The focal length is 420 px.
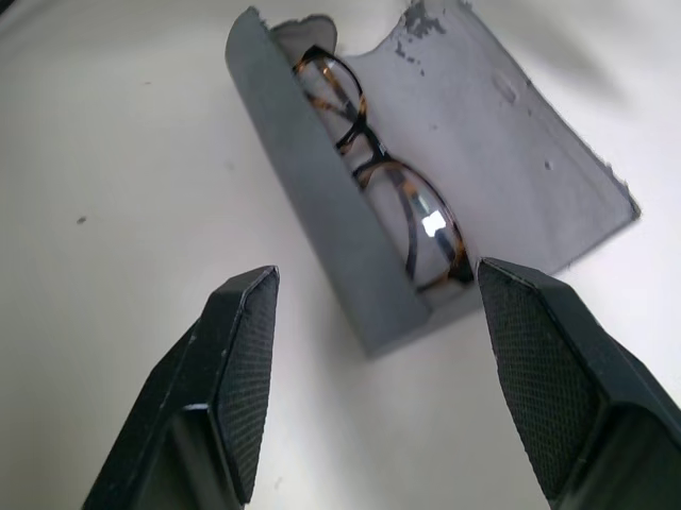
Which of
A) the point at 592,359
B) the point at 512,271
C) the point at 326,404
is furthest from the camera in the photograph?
the point at 326,404

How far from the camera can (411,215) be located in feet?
0.586

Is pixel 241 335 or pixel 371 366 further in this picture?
pixel 371 366

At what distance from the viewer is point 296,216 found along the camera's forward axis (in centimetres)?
17.9

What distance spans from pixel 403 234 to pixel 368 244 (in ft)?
0.118

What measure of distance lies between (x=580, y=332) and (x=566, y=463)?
0.067 ft

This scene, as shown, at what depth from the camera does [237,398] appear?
0.219 feet

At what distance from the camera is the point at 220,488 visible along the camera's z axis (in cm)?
6.5

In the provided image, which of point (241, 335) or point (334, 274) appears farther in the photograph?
point (334, 274)

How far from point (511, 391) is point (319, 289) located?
0.298 feet

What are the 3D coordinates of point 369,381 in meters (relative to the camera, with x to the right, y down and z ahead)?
(0.012, 0.045, 0.147)

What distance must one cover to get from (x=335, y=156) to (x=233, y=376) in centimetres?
10.5

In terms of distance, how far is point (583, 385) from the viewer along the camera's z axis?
0.060 metres

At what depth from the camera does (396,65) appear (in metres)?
0.216

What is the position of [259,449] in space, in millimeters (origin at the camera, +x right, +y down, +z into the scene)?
(-14, 37, 78)

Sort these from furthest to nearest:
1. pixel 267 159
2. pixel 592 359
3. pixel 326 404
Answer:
pixel 267 159 → pixel 326 404 → pixel 592 359

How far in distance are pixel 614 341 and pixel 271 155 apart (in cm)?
14.2

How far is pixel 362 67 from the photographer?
218 mm

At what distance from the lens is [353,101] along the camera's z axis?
0.201 m

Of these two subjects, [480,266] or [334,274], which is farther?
[334,274]

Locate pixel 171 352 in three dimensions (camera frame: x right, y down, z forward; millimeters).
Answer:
(-26, 16, 67)

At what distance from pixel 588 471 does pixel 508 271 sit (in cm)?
3.8

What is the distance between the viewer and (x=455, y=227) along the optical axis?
0.179 m
